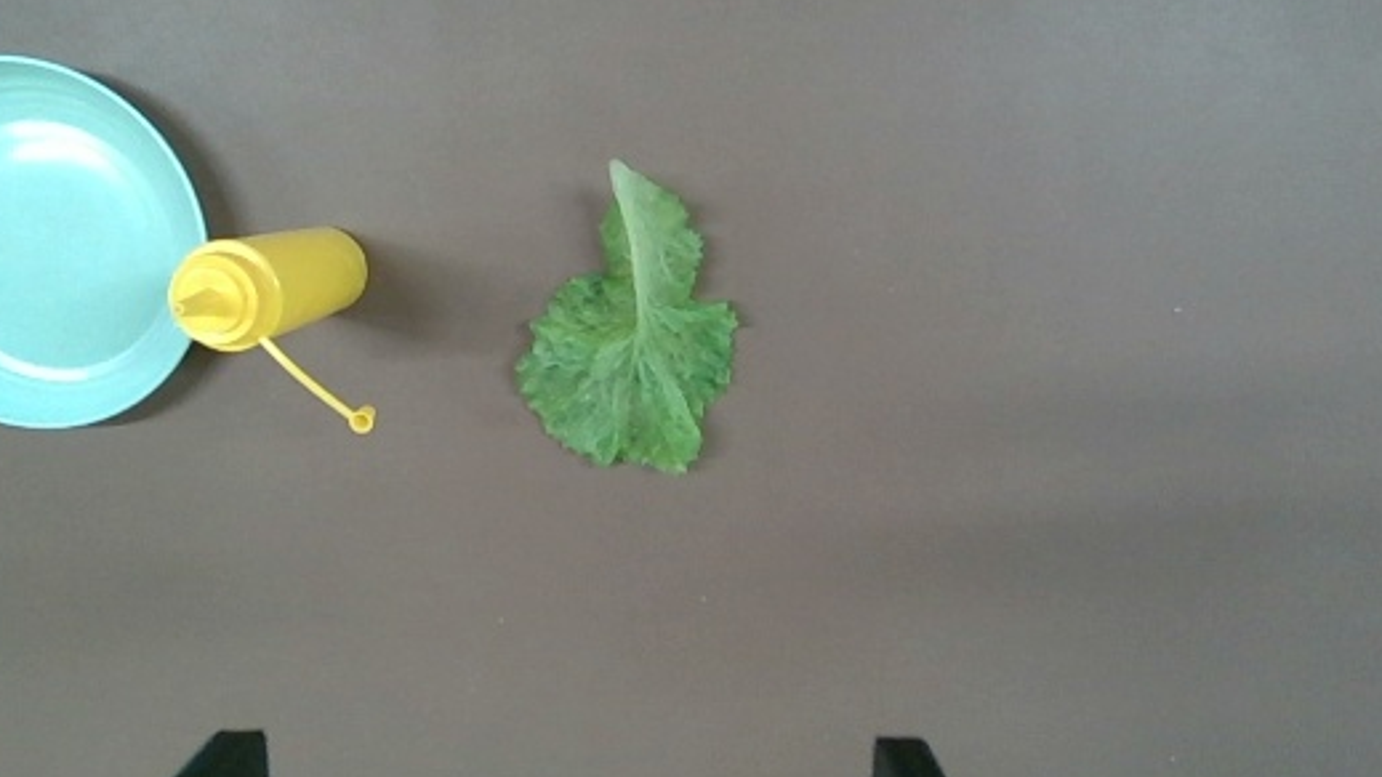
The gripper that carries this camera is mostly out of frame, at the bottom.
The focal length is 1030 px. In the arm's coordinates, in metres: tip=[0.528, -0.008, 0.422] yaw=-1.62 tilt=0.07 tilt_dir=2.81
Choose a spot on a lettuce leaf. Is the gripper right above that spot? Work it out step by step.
Lettuce leaf: at (627, 363)
Where the gripper would land: (635, 361)
Error right in the image ≈ -0.005 m
Error up in the image ≈ -0.001 m
Image right, in the arm's axes = (cos(yaw), sin(yaw)) = (cos(-1.62), sin(-1.62)) = (-0.049, -0.999)
Image up, in the arm's axes = (-sin(yaw), cos(yaw)) = (0.999, -0.049)
Move = error right × image right + error up × image up = -0.005 × (-0.049, -0.999) + (-0.001) × (0.999, -0.049) = (-0.001, 0.005) m
Target = tip + move = (0.528, -0.008) + (-0.001, 0.005) = (0.527, -0.003) m
Distance to move = √((-0.001)² + 0.005²) = 0.005 m
Lined up (within 0.02 m)? 0.005 < 0.02, so yes
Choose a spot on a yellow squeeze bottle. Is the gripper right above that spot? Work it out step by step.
Yellow squeeze bottle: at (243, 291)
Where the gripper would land: (635, 361)
Error right in the image ≈ -0.159 m
Error up in the image ≈ 0.052 m
Image right, in the arm's axes = (cos(yaw), sin(yaw)) = (cos(-1.62), sin(-1.62)) = (-0.049, -0.999)
Image up, in the arm's axes = (-sin(yaw), cos(yaw)) = (0.999, -0.049)
Move = error right × image right + error up × image up = -0.159 × (-0.049, -0.999) + 0.052 × (0.999, -0.049) = (0.060, 0.156) m
Target = tip + move = (0.528, -0.008) + (0.060, 0.156) = (0.588, 0.148) m
Distance to move = √(0.060² + 0.156²) = 0.167 m
Lined up (within 0.02 m)? 0.167 ≥ 0.02, so no
